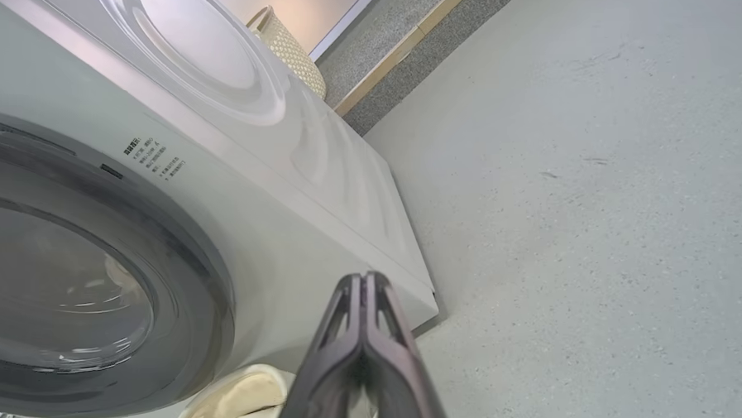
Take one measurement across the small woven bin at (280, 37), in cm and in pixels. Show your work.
Physical size ≈ 25.2 cm
Edges: (256, 13), (325, 82)
Size in the image = sqrt((325 - 256)^2 + (82 - 13)^2) = 98 px
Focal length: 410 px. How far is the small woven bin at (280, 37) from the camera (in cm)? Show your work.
Depth = focal length * physical size / size in the image = 410 * 25.2 / 98 = 105.4 cm
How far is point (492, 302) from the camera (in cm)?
61.9
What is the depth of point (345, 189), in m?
0.641
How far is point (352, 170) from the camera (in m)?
0.728
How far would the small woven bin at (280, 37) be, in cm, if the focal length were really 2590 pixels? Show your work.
Depth = focal length * physical size / size in the image = 2590 * 25.2 / 98 = 666.0 cm
